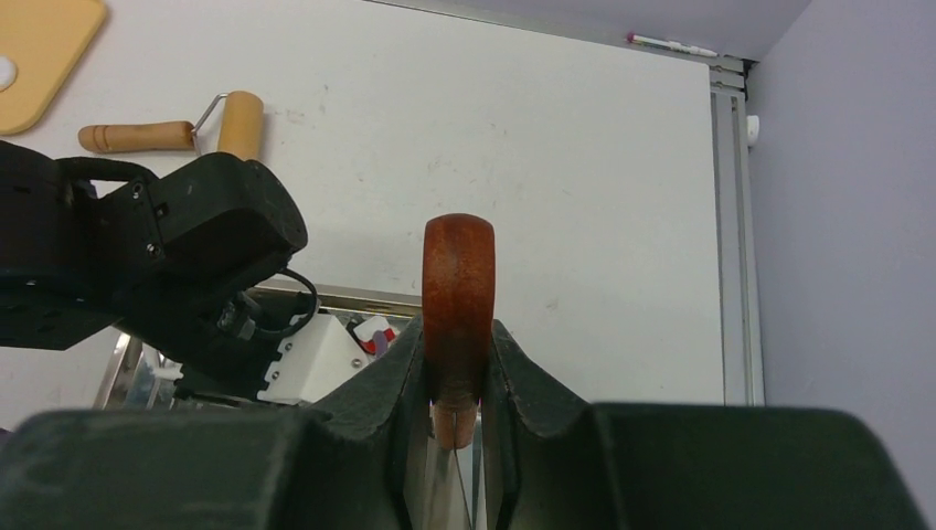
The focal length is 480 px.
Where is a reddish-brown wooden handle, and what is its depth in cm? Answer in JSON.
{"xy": [459, 232], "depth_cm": 10.4}
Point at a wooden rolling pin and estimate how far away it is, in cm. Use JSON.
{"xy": [102, 138], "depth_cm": 50.7}
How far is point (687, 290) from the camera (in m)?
0.520
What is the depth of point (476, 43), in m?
0.629
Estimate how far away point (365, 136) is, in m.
0.563
